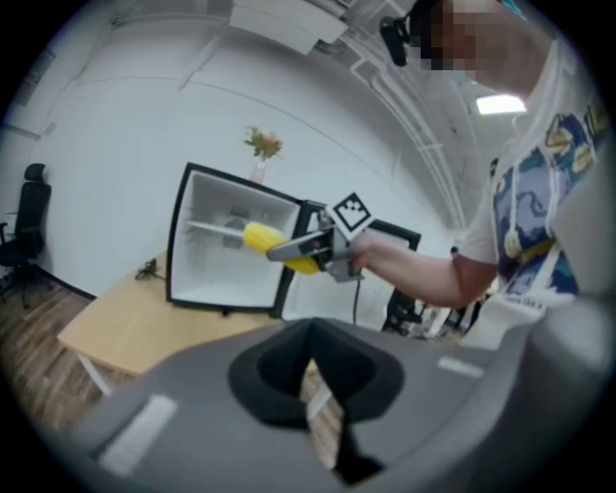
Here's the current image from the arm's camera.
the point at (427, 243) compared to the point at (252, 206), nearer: The point at (252, 206).
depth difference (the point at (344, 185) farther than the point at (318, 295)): 966 millimetres.
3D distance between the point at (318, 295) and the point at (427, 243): 3572 millimetres.
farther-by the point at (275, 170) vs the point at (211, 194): 586 millimetres.
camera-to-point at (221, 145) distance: 872 millimetres.
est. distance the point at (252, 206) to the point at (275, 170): 658 millimetres.
